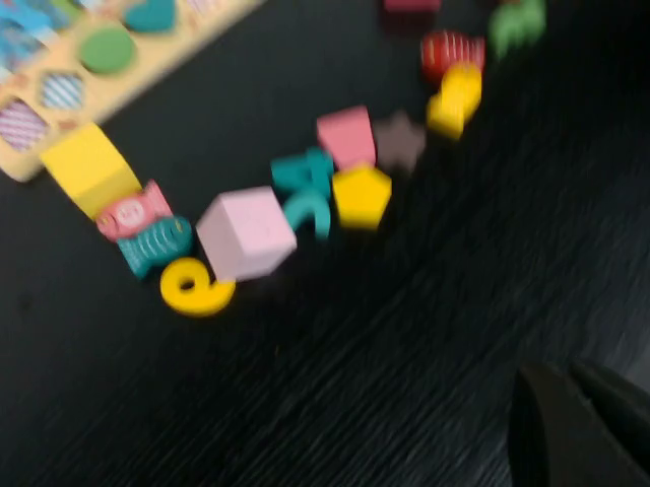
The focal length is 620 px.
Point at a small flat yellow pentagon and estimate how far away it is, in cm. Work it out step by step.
Pixel: (363, 196)
Edge pixels: (362, 166), (362, 228)
Size in the image = 228 - 166 = 62 px
Actual size: about 3.6 cm
Depth = focal length * actual size / size in the image = 620 * 3.6 / 62 = 36.0 cm
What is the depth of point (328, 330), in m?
0.342
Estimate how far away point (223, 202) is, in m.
0.320
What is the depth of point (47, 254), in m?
0.361
